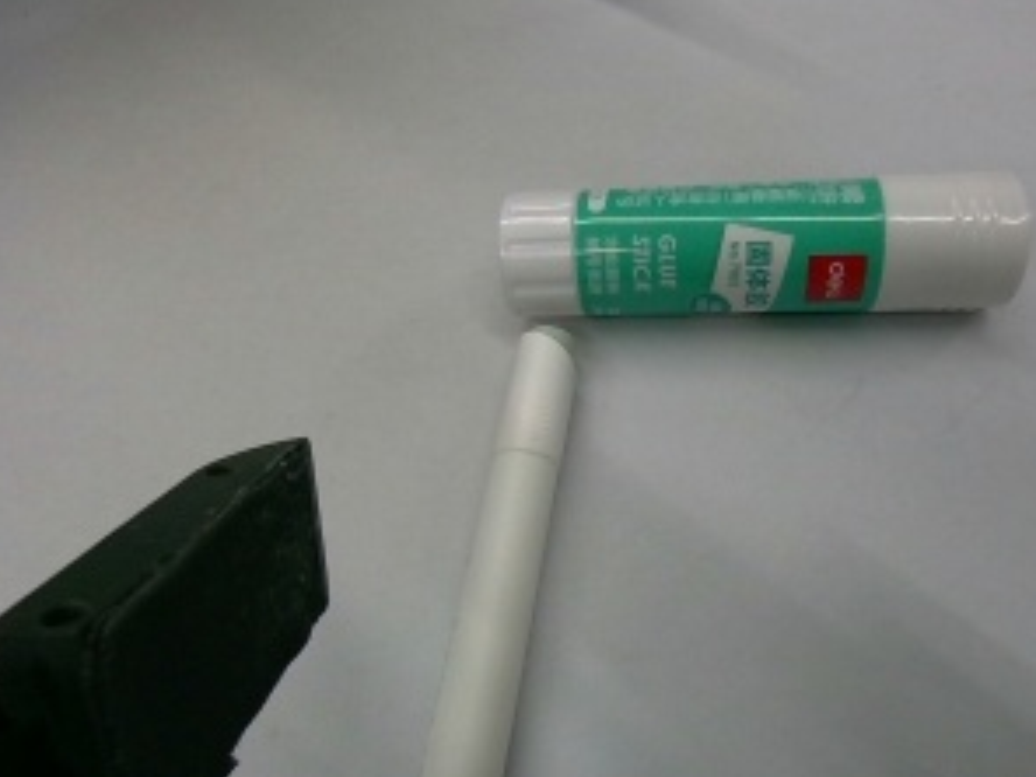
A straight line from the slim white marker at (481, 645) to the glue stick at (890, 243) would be 9.9 centimeters long.
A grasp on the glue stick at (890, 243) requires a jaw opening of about 2.3 centimeters.
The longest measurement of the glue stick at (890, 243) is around 9.6 centimeters.
